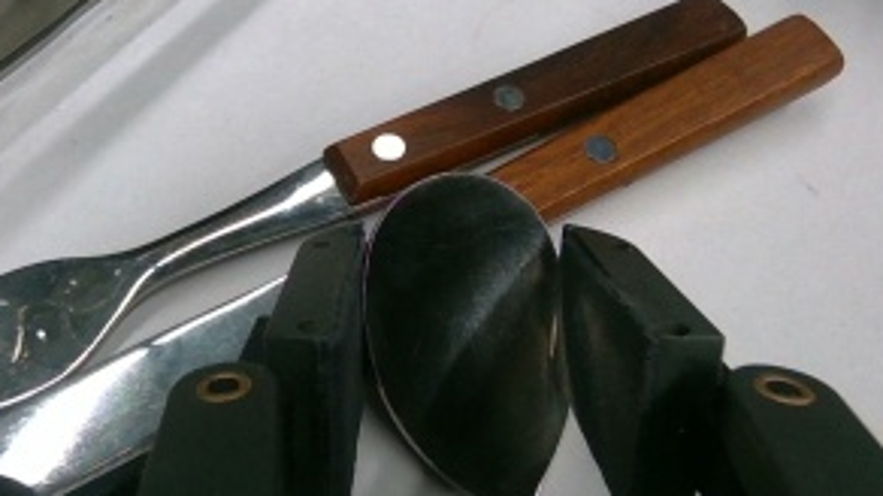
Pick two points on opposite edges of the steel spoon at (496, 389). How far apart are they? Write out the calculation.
Actual span ≈ 2.4 cm
Endpoints: (384, 399), (561, 384)
Apparent span = sqrt((561 - 384)^2 + (399 - 384)^2) = 178 px
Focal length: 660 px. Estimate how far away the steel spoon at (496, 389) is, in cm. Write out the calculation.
Depth = focal length * actual span / apparent span = 660 * 2.4 / 178 = 8.9 cm
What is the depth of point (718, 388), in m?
0.07
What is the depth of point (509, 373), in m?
0.09
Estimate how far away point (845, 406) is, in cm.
6.3
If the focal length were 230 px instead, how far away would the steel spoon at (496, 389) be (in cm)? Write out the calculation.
Depth = focal length * actual span / apparent span = 230 * 2.4 / 178 = 3.1 cm
